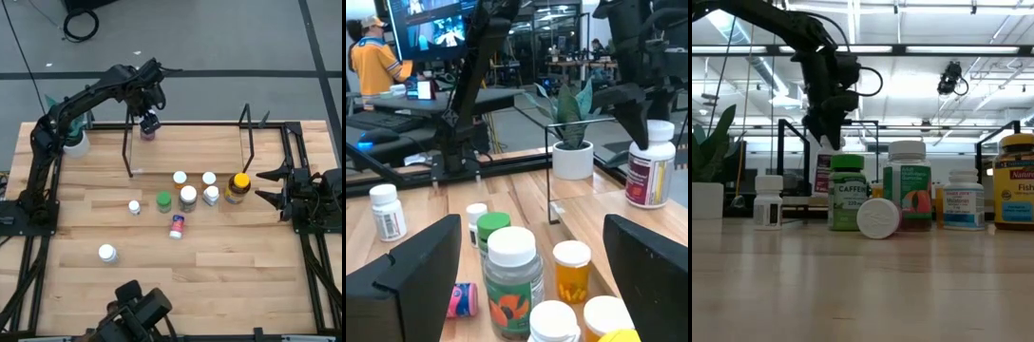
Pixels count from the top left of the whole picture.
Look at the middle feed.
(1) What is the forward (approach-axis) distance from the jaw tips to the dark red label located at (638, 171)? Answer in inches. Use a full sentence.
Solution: The dark red label located at (638, 171) lies ahead of the gripper tips, along the gripper axis, by 13.3 inches.
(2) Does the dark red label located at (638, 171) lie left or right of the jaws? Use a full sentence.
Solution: Horizontally, the dark red label located at (638, 171) is offset from the gripper to the right.
